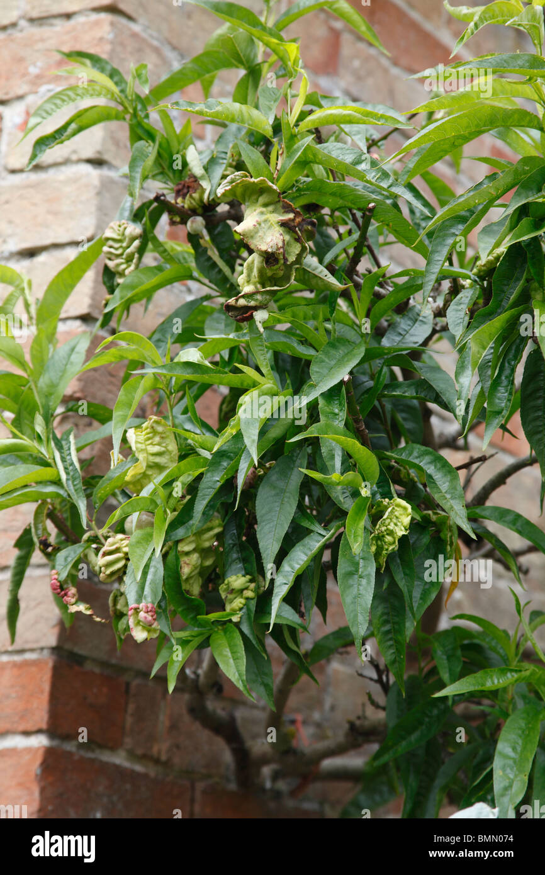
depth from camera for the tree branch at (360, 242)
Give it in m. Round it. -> 1.31 m
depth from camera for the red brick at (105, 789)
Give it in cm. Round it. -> 165 cm
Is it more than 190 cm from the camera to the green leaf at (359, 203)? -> no
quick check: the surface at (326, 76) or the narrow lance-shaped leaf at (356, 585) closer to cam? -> the narrow lance-shaped leaf at (356, 585)
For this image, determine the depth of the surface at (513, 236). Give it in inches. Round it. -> 45 in
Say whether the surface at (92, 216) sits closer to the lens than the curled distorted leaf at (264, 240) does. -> no
